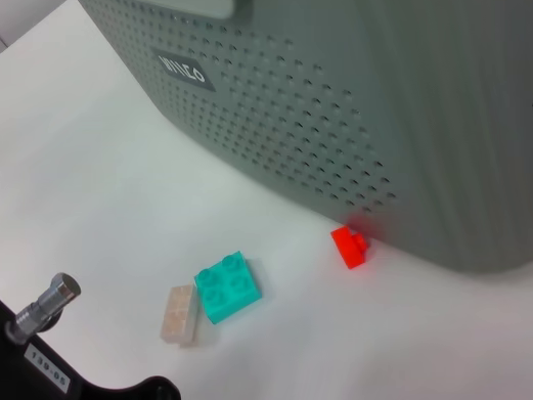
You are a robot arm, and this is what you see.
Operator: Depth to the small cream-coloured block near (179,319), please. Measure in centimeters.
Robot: 34.9
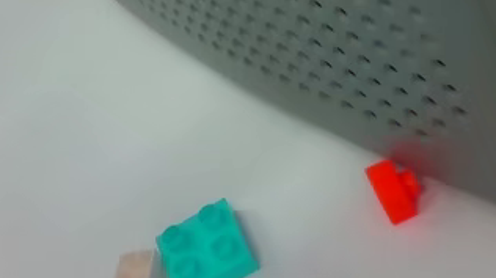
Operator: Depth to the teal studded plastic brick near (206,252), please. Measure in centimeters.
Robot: 34.9
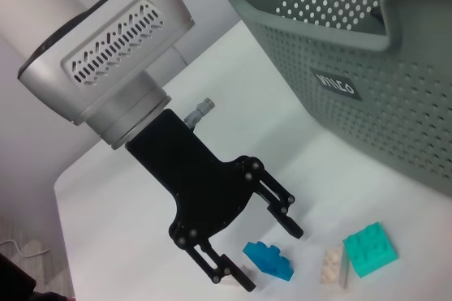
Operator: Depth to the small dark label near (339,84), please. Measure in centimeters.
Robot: 35.4
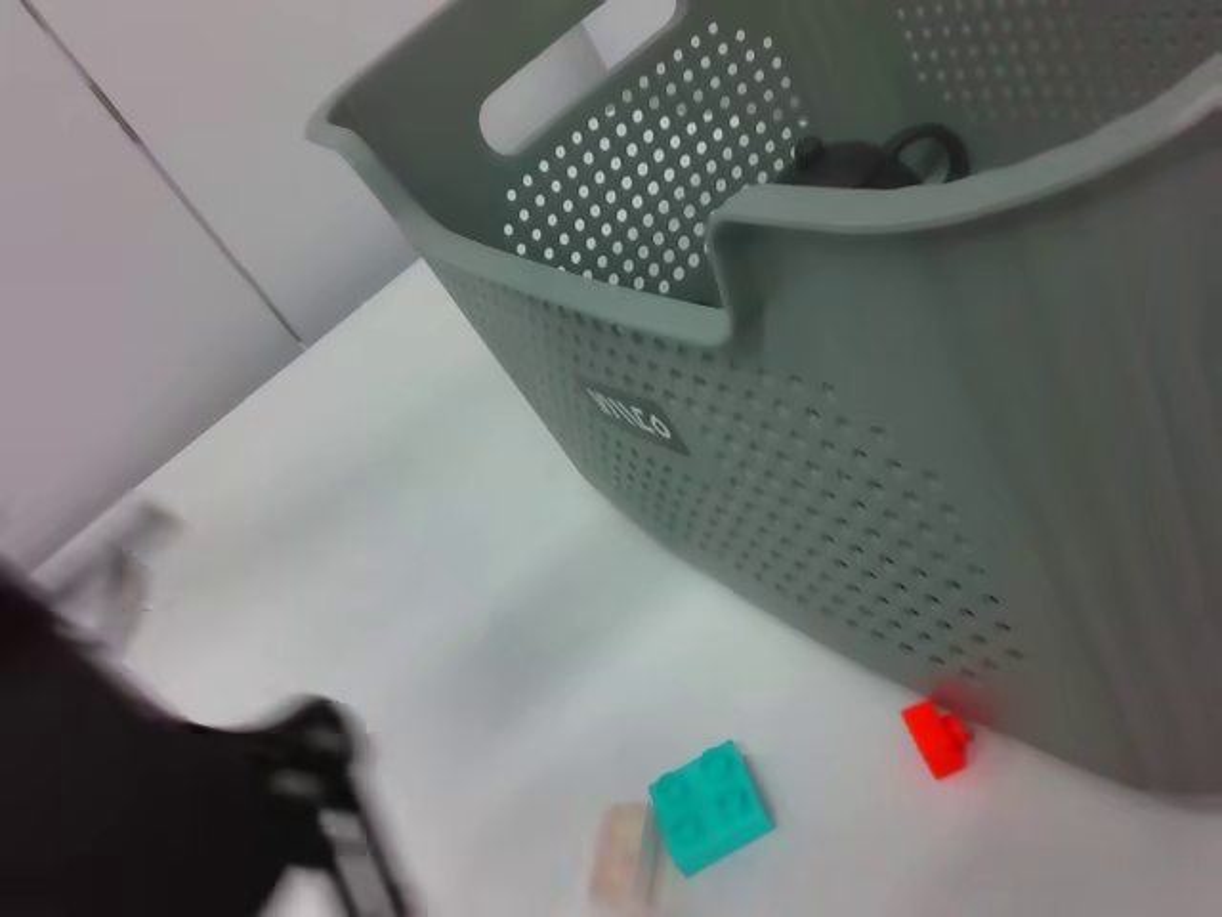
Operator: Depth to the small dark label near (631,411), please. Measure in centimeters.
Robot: 35.1
